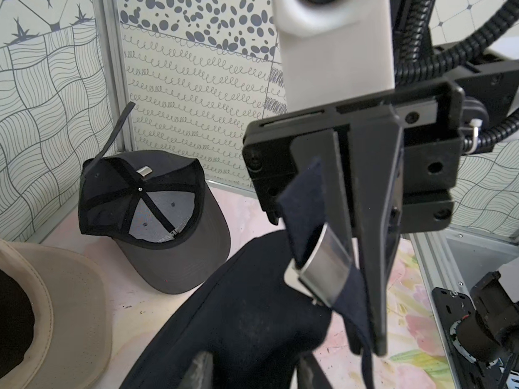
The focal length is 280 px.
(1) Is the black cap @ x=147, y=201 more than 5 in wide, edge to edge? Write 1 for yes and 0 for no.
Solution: 1
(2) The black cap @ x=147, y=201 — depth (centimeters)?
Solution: 56.2 cm
